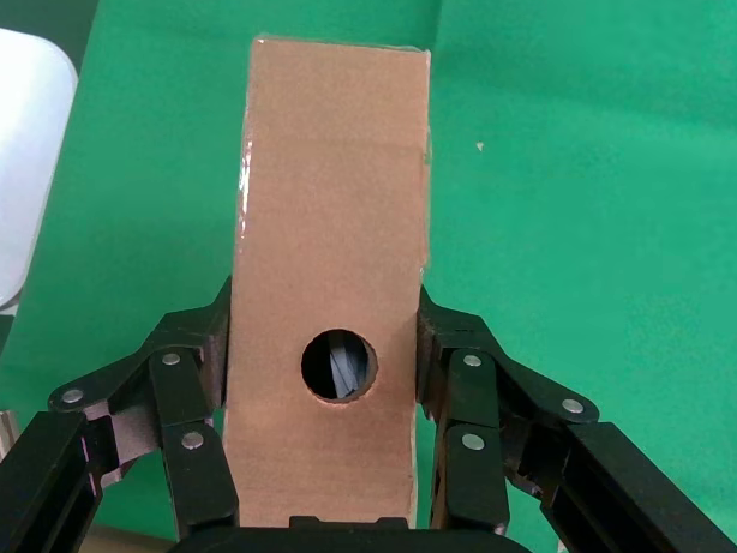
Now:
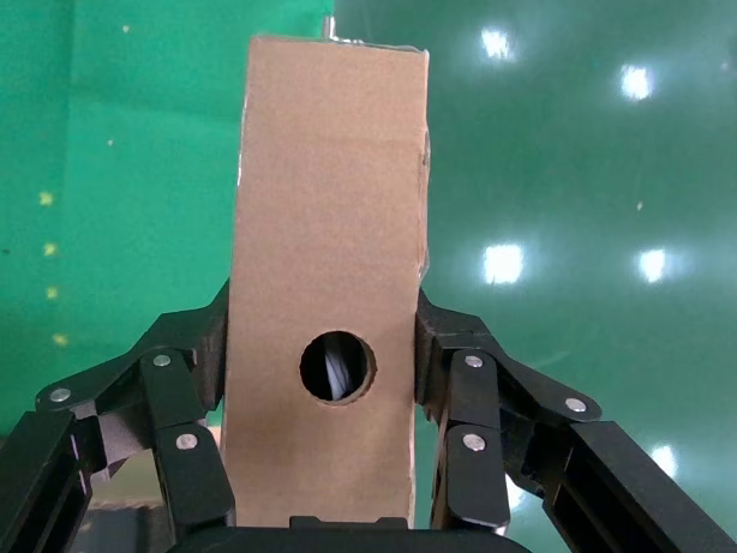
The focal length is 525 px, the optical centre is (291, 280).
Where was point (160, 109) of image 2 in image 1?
[551, 115]
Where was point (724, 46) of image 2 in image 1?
out of view
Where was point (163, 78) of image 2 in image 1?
[563, 66]
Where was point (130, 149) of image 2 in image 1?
[495, 175]
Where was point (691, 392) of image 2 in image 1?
out of view
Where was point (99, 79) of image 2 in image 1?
[462, 67]
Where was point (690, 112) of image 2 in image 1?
out of view
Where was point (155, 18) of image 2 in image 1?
out of view
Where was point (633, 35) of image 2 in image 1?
out of view
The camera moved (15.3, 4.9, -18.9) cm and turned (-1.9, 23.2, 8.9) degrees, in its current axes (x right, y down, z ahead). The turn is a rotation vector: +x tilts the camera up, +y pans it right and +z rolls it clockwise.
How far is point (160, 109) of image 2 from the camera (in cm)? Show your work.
In image 1: (551, 115)
Lens distortion: small
With the camera's turn undone = (551, 115) rotated by (1.9, -23.2, -8.9) degrees = (296, 93)
Disparity in x = 296 - 160 = 136 px
Pixels from centre = 296 - 291 = 5 px
Depth = (focal length * move right - pixels from centre * move ahead) / disparity = (525 * 15.3 - 5 * (-18.9)) / 136 = (8032.5 - (-94.5)) / 136 = 8127 / 136 = 59.8 cm
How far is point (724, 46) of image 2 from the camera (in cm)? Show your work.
In image 1: out of view, so can't triangulate
Estimated depth ~ 86.0 cm
